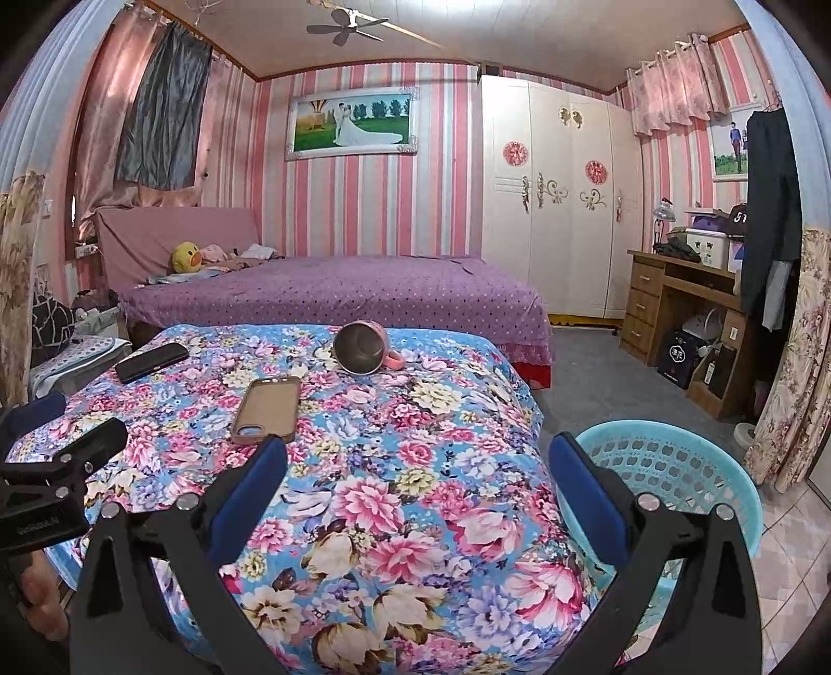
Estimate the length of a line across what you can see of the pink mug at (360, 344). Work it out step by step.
True size ≈ 8.2 cm
Opposite edges: (347, 324), (377, 371)
Size in pixels = √((377 − 347)² + (371 − 324)²) = 56 px
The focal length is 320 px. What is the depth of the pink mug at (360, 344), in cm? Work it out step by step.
Distance = focal length × true size / size in pixels = 320 × 8.2 / 56 = 46.9 cm
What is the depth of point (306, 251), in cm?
301.5
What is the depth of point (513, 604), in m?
0.146
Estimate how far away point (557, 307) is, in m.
2.537
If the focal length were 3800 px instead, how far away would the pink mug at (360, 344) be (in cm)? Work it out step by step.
Distance = focal length × true size / size in pixels = 3800 × 8.2 / 56 = 556.4 cm
